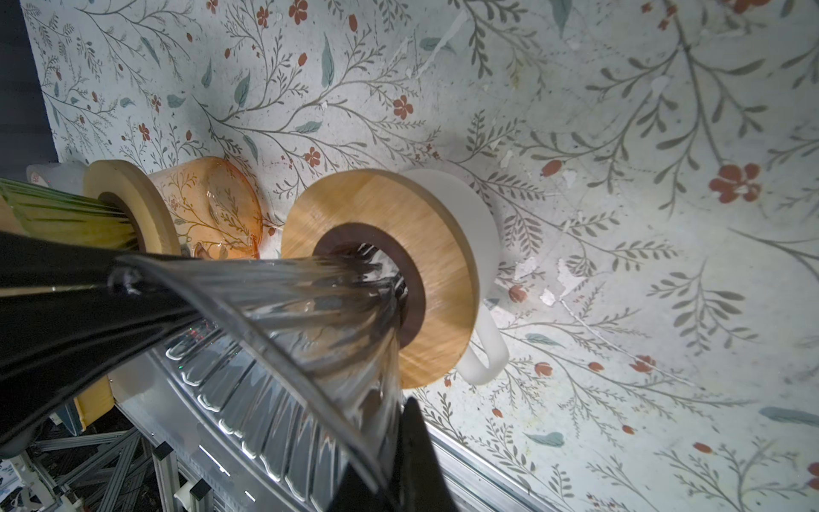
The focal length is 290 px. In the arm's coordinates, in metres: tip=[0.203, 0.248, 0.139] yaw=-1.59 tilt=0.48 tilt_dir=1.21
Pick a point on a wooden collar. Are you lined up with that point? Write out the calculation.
Wooden collar: pixel (442, 248)
Going straight down, the gripper lands at: (426, 352)
Offset right in the picture: about 0.004 m
Offset up in the picture: about 0.044 m
Picture right, in the arm's axes = (cos(yaw), sin(yaw)) = (cos(-1.59), sin(-1.59)) = (-0.019, -1.000)
Picture up, in the arm's axes = (-sin(yaw), cos(yaw)) = (1.000, -0.019)
Move = offset right * picture right + offset up * picture up = 0.004 * (-0.019, -1.000) + 0.044 * (1.000, -0.019) = (0.044, -0.005) m
Target = tip + move = (0.203, 0.248) + (0.044, -0.005) = (0.247, 0.243) m
Distance to move = sqrt(0.044^2 + (-0.005)^2) = 0.044 m
Lined up (within 0.02 m)? 0.044 >= 0.02, so no
